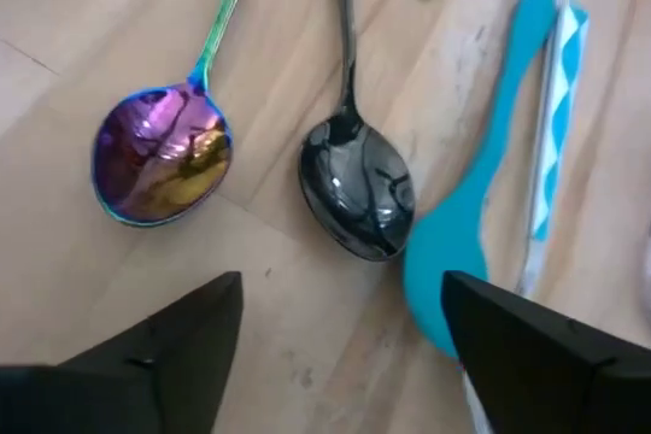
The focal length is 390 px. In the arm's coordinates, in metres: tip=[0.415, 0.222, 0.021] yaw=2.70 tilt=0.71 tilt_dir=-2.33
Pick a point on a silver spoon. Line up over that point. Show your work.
Silver spoon: at (356, 192)
Going straight down, the gripper lands at: (328, 288)
Offset right in the image: about 0.002 m
Offset up in the image: about 0.025 m
Image right, in the arm's axes = (cos(yaw), sin(yaw)) = (cos(2.70), sin(2.70)) = (-0.904, 0.427)
Image up, in the arm's axes = (-sin(yaw), cos(yaw)) = (-0.427, -0.904)
Move = offset right * image right + offset up * image up = 0.002 * (-0.904, 0.427) + 0.025 * (-0.427, -0.904) = (-0.012, -0.022) m
New position = tip + move = (0.415, 0.222) + (-0.012, -0.022) = (0.403, 0.200) m
Distance to move = sqrt((-0.012)^2 + (-0.022)^2) = 0.025 m
Lined up to begin with (within 0.02 m)? 0.025 >= 0.02, so no
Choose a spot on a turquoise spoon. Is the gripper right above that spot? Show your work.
Turquoise spoon: at (461, 246)
Going straight down, the gripper lands at: (328, 288)
Offset right in the image: about 0.045 m
Offset up in the image: about 0.015 m
Image right, in the arm's axes = (cos(yaw), sin(yaw)) = (cos(2.70), sin(2.70)) = (-0.904, 0.427)
Image up, in the arm's axes = (-sin(yaw), cos(yaw)) = (-0.427, -0.904)
Move = offset right * image right + offset up * image up = 0.045 * (-0.904, 0.427) + 0.015 * (-0.427, -0.904) = (-0.047, 0.006) m
New position = tip + move = (0.415, 0.222) + (-0.047, 0.006) = (0.368, 0.228) m
Distance to move = sqrt((-0.047)^2 + 0.006^2) = 0.047 m
Lined up (within 0.02 m)? 0.047 >= 0.02, so no
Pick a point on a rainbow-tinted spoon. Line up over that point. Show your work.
Rainbow-tinted spoon: at (162, 152)
Going straight down, the gripper lands at: (328, 288)
Offset right in the image: about -0.051 m
Offset up in the image: about 0.030 m
Image right, in the arm's axes = (cos(yaw), sin(yaw)) = (cos(2.70), sin(2.70)) = (-0.904, 0.427)
Image up, in the arm's axes = (-sin(yaw), cos(yaw)) = (-0.427, -0.904)
Move = offset right * image right + offset up * image up = -0.051 * (-0.904, 0.427) + 0.030 * (-0.427, -0.904) = (0.033, -0.049) m
New position = tip + move = (0.415, 0.222) + (0.033, -0.049) = (0.448, 0.173) m
Distance to move = sqrt(0.033^2 + (-0.049)^2) = 0.059 m
Lined up to begin with (within 0.02 m)? 0.059 >= 0.02, so no
